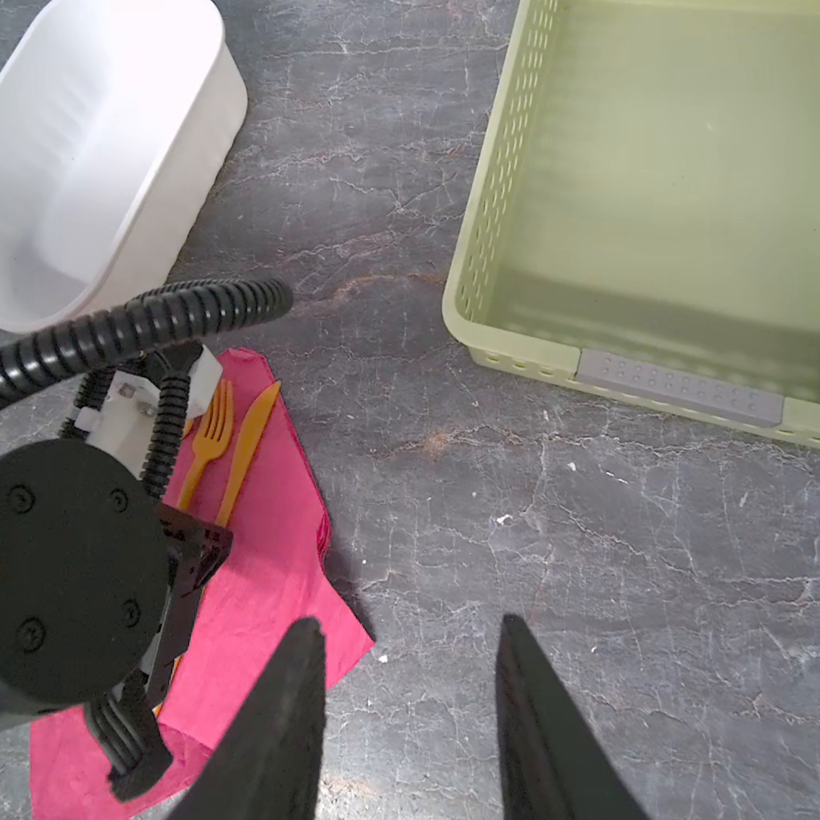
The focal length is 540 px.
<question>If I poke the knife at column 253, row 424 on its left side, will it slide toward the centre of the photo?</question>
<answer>yes</answer>
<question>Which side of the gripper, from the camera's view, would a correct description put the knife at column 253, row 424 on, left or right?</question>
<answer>left</answer>
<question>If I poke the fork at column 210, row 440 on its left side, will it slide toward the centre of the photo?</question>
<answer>yes</answer>
